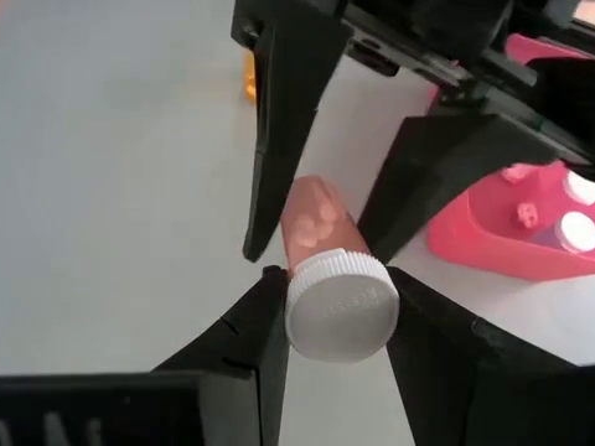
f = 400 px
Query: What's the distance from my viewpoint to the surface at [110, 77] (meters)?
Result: 0.299 meters.
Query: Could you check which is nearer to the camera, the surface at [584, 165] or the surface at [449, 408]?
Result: The surface at [449, 408].
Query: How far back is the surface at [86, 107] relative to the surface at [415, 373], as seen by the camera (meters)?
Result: 0.205 meters.
